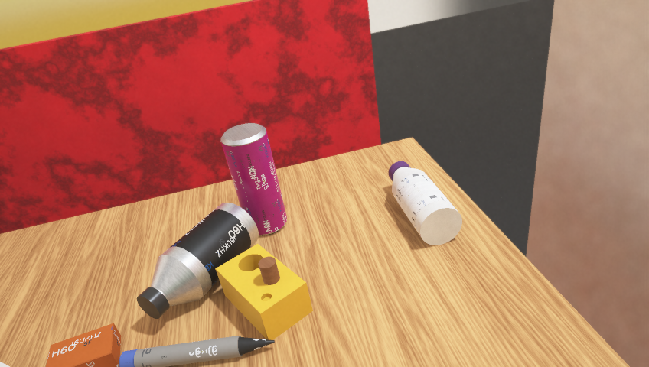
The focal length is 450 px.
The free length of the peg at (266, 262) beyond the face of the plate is 0.021 m.
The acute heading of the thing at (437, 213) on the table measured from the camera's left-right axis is 78°.
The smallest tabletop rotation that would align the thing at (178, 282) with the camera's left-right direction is 61°.
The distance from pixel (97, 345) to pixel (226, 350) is 0.128 m.
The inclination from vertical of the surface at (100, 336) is 90°.
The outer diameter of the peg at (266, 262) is 0.017 m.
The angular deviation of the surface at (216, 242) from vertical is 43°.
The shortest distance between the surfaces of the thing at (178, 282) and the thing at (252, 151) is 0.017 m.
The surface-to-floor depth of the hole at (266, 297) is 0.005 m.
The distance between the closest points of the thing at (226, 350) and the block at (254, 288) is 0.004 m.
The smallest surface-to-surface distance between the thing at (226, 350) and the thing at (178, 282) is 0.029 m.
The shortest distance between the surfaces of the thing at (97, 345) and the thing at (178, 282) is 0.029 m.
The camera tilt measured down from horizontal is 31°.
